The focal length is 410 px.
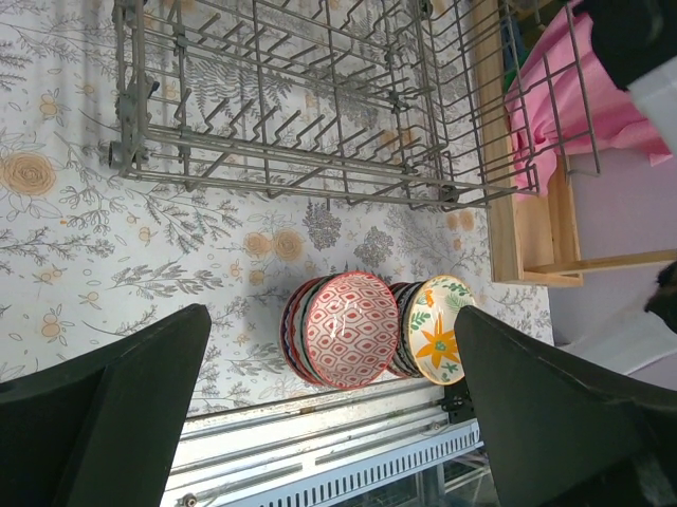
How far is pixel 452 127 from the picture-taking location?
0.734 m

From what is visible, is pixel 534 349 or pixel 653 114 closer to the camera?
pixel 534 349

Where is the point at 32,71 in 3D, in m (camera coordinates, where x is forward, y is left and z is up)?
(0.374, 0.284, 0.174)

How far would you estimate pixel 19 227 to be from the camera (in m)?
0.353

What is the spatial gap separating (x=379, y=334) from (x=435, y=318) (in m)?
0.099

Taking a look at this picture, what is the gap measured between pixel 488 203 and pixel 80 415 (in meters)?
0.760

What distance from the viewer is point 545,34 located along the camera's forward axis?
0.666 meters

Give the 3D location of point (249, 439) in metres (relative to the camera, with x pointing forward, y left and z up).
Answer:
(0.442, 0.100, -0.195)

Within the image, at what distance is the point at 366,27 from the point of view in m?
0.640

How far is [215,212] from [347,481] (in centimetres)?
36.2

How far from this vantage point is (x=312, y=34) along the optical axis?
1.878 feet

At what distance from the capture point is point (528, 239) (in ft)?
2.679

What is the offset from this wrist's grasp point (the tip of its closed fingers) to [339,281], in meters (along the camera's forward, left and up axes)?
(0.263, -0.002, -0.003)

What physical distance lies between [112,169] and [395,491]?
1.701 feet

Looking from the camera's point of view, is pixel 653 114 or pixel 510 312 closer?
pixel 653 114

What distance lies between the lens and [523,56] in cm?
79.1

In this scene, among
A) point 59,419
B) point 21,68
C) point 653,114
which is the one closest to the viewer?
point 59,419

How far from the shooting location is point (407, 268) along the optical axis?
617 mm

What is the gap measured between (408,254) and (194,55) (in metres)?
0.384

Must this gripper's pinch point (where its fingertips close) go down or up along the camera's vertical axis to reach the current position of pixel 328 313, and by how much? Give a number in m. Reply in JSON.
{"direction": "down", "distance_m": 0.036}

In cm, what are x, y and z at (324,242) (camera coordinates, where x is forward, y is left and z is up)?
(53.6, 2.2, 2.3)

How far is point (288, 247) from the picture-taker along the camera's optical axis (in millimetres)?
504

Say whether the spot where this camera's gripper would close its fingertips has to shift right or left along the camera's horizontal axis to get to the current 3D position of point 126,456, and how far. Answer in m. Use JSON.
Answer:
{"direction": "left", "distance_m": 0.045}

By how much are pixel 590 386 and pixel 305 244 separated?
1.489 ft

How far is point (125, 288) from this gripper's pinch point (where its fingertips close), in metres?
0.319

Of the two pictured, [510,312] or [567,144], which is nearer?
[510,312]

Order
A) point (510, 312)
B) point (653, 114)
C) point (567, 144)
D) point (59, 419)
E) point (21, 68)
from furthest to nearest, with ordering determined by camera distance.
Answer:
1. point (567, 144)
2. point (510, 312)
3. point (21, 68)
4. point (653, 114)
5. point (59, 419)
